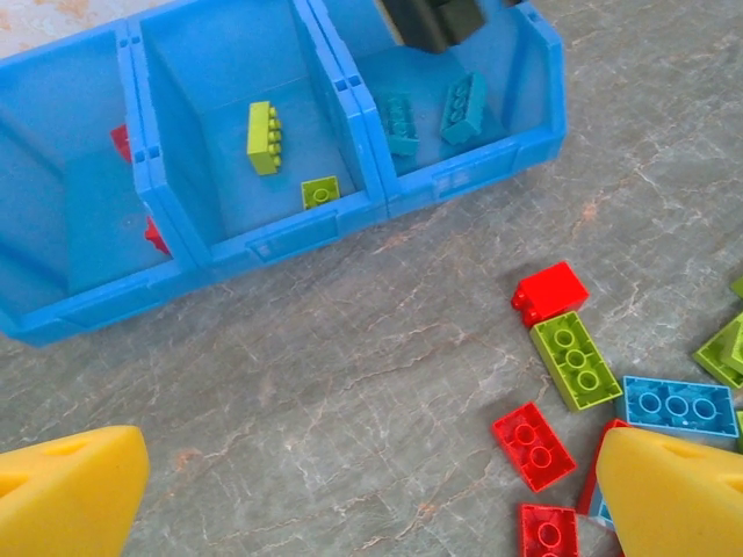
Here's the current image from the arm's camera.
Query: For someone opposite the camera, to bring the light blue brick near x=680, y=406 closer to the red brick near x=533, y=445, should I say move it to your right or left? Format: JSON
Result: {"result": "right"}
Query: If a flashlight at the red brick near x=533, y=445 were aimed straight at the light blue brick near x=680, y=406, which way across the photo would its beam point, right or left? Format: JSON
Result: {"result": "right"}
